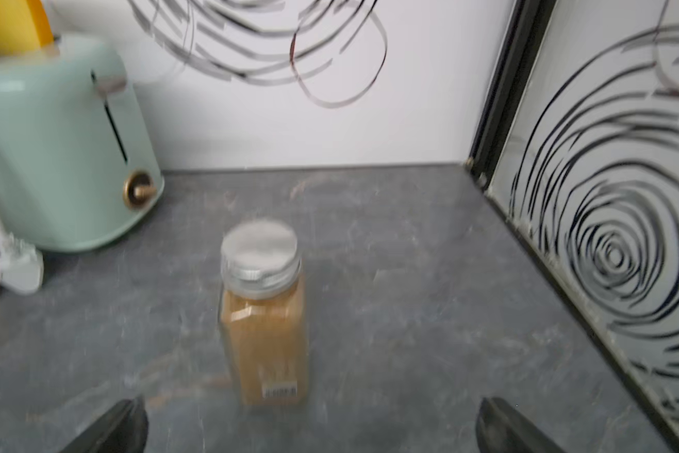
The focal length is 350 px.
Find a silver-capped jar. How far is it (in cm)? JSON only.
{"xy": [264, 317], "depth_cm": 18.3}
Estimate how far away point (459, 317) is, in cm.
28.9
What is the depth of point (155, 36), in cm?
42.0
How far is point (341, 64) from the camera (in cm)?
44.8
